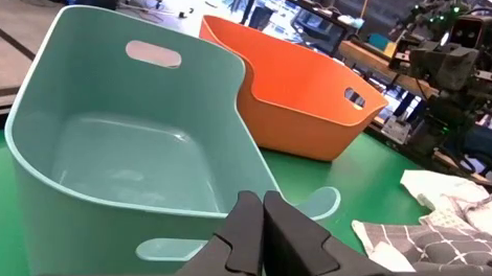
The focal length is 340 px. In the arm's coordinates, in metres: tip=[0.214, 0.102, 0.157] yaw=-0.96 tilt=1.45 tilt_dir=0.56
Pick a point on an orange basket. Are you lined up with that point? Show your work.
Orange basket: pixel (304, 119)
Going straight down, the gripper lands: below the image
Error right in the image: about 0.126 m
Error up in the image: about 0.339 m
Image right, in the arm's axes = (cos(yaw), sin(yaw)) = (cos(-0.96), sin(-0.96)) = (0.574, -0.819)
Image up, in the arm's axes = (-sin(yaw), cos(yaw)) = (0.819, 0.574)
Move = error right * image right + error up * image up = 0.126 * (0.574, -0.819) + 0.339 * (0.819, 0.574) = (0.350, 0.091) m
Goal = tip + move = (0.214, 0.102) + (0.350, 0.091) = (0.564, 0.193) m
Distance to move = sqrt(0.350^2 + 0.091^2) = 0.362 m
Lined up (within 0.02 m)? 0.362 >= 0.02, so no
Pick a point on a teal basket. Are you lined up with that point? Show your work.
Teal basket: pixel (136, 154)
Going straight down, the gripper lands: below the image
Error right in the image: about -0.062 m
Error up in the image: about 0.234 m
Image right, in the arm's axes = (cos(yaw), sin(yaw)) = (cos(-0.96), sin(-0.96)) = (0.574, -0.819)
Image up, in the arm's axes = (-sin(yaw), cos(yaw)) = (0.819, 0.574)
Move = error right * image right + error up * image up = -0.062 * (0.574, -0.819) + 0.234 * (0.819, 0.574) = (0.156, 0.185) m
Goal = tip + move = (0.214, 0.102) + (0.156, 0.185) = (0.370, 0.287) m
Distance to move = sqrt(0.156^2 + 0.185^2) = 0.242 m
Lined up (within 0.02 m)? 0.242 >= 0.02, so no
